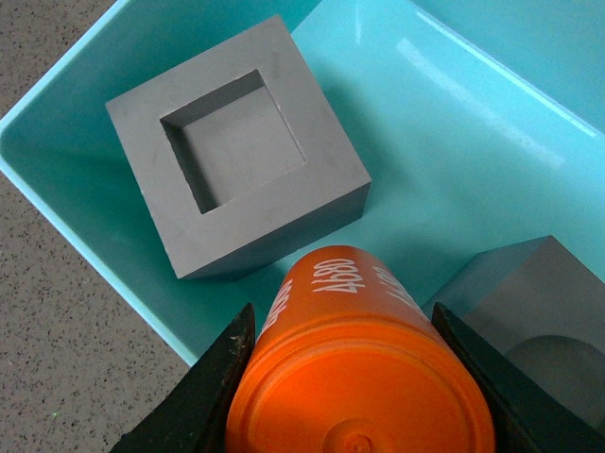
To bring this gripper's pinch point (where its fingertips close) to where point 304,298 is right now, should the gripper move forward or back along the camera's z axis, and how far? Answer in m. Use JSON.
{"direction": "back", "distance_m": 0.017}

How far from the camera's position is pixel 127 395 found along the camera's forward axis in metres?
0.234

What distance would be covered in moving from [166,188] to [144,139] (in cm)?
2.6

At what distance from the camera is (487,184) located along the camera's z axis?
0.227m

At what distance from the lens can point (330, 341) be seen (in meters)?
0.065

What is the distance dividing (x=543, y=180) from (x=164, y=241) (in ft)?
0.707

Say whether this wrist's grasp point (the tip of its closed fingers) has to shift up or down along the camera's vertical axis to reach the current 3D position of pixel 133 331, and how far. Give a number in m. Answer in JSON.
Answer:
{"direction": "down", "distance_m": 0.042}

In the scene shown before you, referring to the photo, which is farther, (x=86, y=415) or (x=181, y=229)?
(x=86, y=415)

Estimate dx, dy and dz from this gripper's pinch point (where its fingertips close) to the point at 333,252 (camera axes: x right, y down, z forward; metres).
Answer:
(0.002, -0.015, 0.027)

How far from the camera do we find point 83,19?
0.285 metres

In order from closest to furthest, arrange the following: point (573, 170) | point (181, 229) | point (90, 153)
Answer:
point (181, 229)
point (90, 153)
point (573, 170)

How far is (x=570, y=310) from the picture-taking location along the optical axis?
0.453 ft

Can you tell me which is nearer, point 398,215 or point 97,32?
point 97,32

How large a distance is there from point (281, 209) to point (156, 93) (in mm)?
80

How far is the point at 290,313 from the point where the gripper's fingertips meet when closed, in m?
0.026

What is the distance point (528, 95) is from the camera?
0.233 metres

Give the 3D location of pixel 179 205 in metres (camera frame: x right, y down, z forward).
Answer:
(-0.053, -0.011, 0.159)

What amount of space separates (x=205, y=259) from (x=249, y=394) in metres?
0.095

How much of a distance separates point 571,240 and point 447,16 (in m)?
0.159

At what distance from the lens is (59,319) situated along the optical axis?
0.807 feet

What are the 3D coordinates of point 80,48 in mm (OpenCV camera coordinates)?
(-91, -75, 153)

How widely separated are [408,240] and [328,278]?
144 millimetres

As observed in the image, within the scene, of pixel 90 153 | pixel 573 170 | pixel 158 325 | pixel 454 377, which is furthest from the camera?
pixel 573 170

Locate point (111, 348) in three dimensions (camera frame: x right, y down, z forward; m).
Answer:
(-0.123, 0.076, 0.239)

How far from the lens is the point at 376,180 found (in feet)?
0.770

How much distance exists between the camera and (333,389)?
0.063 metres

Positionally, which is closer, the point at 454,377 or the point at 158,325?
the point at 454,377
